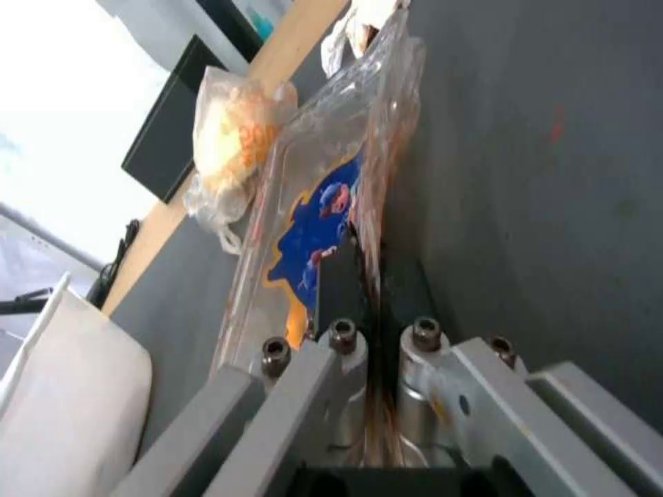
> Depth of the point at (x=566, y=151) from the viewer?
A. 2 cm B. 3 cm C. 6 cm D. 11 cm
D.
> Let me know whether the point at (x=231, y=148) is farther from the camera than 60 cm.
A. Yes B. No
B.
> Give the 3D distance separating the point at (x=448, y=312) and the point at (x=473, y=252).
2 cm
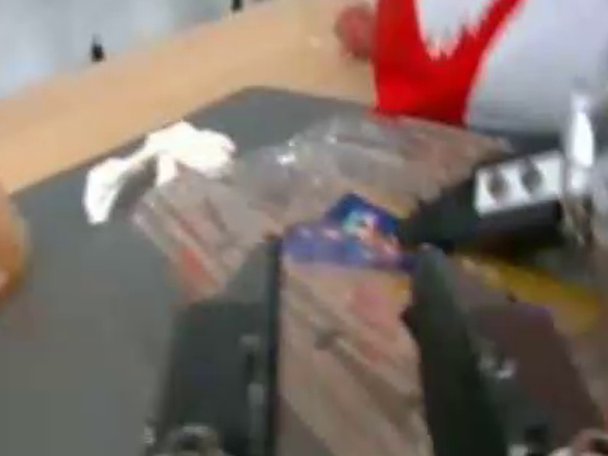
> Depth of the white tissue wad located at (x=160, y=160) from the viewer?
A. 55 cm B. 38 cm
B.
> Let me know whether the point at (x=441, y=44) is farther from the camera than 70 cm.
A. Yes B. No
B.
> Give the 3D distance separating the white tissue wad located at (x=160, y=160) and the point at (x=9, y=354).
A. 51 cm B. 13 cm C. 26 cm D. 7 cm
B.
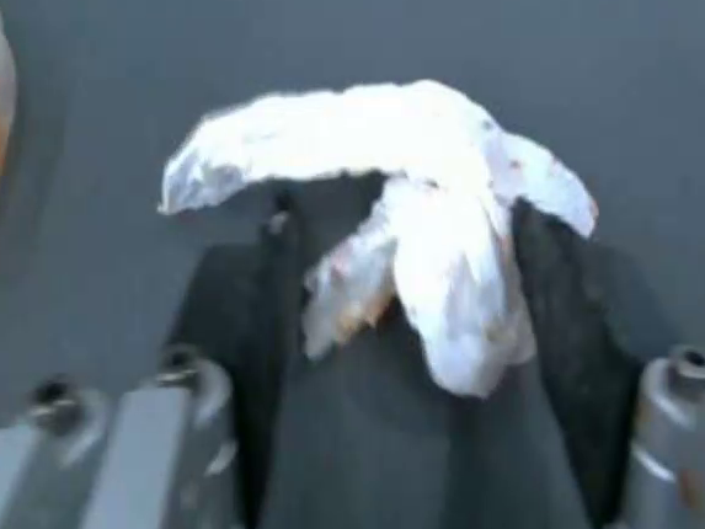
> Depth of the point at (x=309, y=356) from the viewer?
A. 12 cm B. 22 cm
A.
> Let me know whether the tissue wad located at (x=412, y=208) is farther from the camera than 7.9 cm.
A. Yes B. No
A.
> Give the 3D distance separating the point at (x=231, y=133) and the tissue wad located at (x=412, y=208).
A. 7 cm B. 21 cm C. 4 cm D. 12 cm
C.
